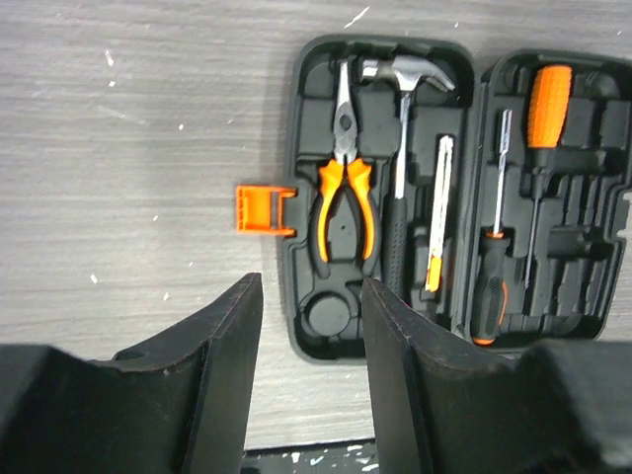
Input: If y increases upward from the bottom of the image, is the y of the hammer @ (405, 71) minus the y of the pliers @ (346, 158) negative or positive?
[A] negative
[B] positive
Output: [B]
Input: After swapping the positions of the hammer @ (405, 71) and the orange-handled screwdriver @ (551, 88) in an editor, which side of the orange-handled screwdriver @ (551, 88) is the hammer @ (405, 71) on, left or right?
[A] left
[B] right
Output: [B]
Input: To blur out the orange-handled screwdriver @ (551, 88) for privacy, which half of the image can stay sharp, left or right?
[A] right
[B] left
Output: [B]
